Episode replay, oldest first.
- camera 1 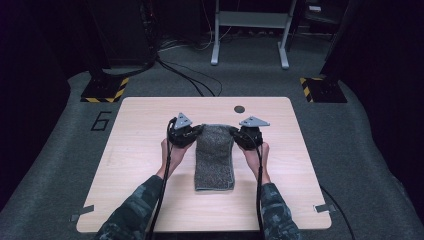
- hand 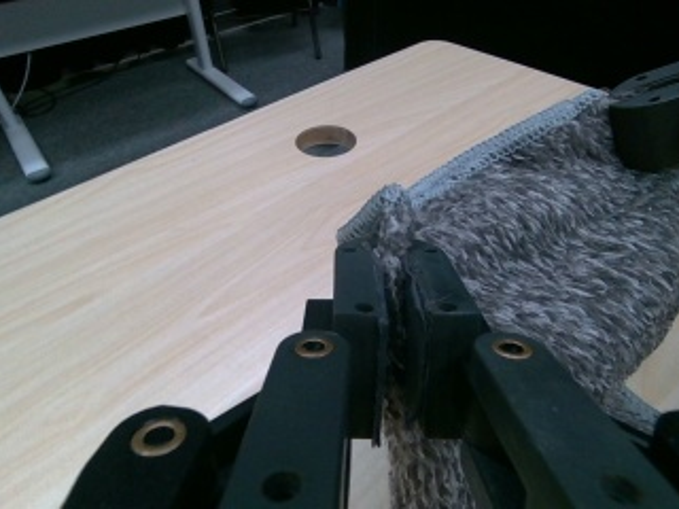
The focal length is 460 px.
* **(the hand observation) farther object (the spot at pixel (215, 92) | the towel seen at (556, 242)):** The spot at pixel (215, 92).
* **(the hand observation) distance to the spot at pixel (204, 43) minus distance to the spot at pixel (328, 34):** -43 cm.
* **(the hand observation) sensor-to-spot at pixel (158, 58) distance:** 216 cm.
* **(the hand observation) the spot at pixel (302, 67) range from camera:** 208 cm.
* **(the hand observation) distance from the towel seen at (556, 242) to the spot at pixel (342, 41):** 242 cm.
